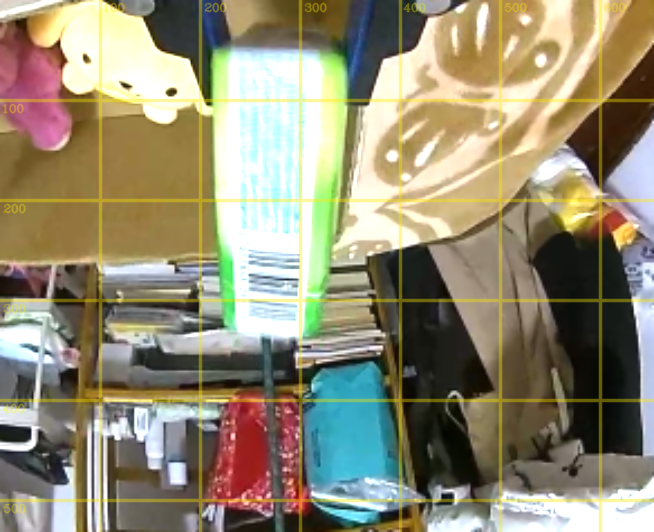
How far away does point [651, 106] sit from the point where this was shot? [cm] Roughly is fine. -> Estimated at 87 centimetres.
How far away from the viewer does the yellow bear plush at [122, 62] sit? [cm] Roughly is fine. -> That's 19 centimetres.
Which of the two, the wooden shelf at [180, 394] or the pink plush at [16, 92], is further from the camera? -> It's the wooden shelf.
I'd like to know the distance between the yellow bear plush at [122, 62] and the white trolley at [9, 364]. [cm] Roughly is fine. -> 98 centimetres
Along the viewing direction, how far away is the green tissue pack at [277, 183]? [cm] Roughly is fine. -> I'd say 10 centimetres.
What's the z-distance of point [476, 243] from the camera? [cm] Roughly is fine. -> Maybe 105 centimetres.
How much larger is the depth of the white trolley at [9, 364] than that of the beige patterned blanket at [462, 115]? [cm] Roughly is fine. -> Looks like 53 centimetres.
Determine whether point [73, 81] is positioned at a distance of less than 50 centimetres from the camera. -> Yes.
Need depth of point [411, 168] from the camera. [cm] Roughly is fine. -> About 38 centimetres.
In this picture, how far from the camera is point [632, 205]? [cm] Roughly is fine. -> Approximately 97 centimetres.
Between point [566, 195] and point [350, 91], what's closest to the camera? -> Point [350, 91] is the nearer one.
